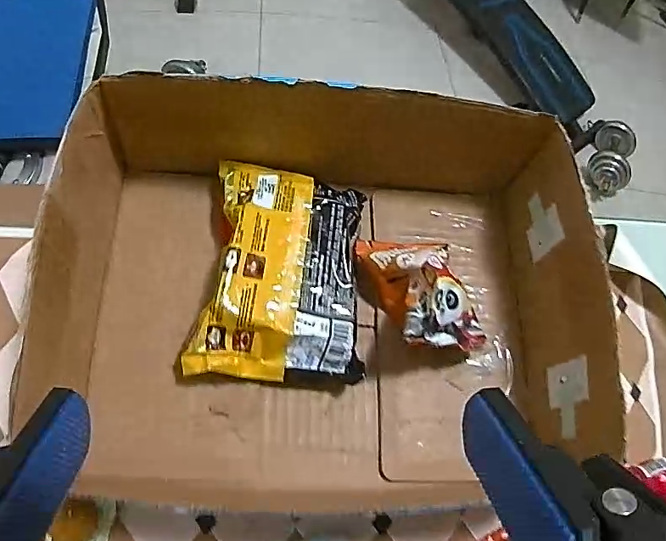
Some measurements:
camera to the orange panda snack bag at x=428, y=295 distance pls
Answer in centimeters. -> 34.4 centimeters
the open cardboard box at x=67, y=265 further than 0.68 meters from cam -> nope
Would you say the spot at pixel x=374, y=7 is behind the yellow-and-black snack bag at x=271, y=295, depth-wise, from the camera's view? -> yep
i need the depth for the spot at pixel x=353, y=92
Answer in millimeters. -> 323 millimeters
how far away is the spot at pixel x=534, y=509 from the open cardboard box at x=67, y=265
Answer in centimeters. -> 28.6 centimeters
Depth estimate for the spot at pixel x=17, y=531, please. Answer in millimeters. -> 68 millimeters
